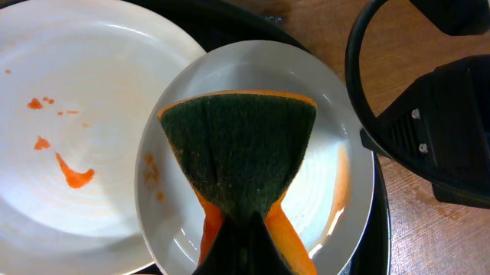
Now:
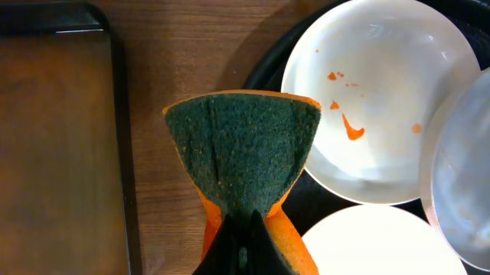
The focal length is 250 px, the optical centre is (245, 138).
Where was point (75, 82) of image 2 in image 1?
out of view
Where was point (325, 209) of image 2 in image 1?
out of view
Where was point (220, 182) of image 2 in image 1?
moved
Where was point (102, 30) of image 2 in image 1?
out of view
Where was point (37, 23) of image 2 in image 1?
out of view
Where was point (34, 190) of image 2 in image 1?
out of view
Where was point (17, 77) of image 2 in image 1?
out of view
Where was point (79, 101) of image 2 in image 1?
out of view
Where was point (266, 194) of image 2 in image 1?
moved
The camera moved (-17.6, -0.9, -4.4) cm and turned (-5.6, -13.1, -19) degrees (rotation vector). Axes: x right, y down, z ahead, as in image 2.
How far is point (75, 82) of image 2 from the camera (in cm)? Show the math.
Same point in image 1: out of view, so can't triangulate
Estimated depth ≈ 22.8 cm
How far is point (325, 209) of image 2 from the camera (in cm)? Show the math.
Same point in image 1: out of view, so can't triangulate
Estimated depth ≈ 24.1 cm
